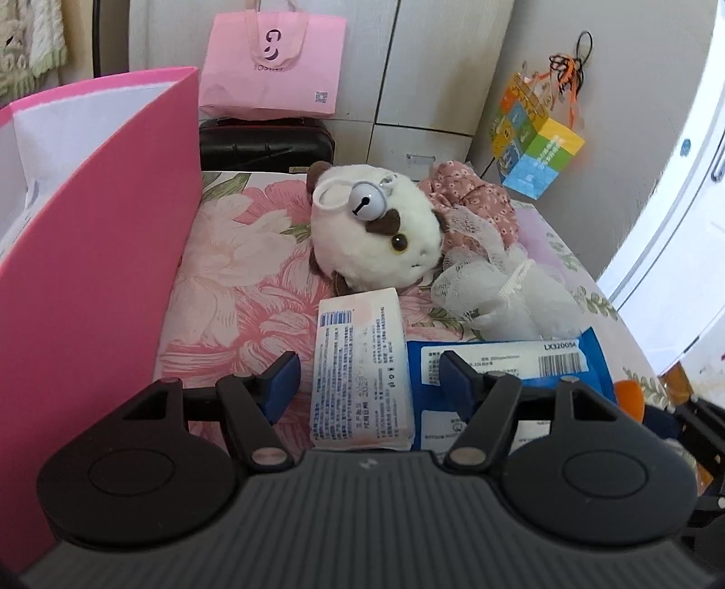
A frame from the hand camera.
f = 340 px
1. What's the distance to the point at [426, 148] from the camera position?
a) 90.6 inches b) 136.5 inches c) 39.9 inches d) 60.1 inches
c
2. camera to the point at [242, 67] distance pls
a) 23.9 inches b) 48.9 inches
a
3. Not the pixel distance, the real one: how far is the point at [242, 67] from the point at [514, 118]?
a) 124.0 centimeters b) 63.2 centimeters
b
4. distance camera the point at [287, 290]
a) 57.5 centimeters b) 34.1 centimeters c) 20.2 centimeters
c
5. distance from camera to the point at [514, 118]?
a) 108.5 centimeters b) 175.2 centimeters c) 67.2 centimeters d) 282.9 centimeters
c
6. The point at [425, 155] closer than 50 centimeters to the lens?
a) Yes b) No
b
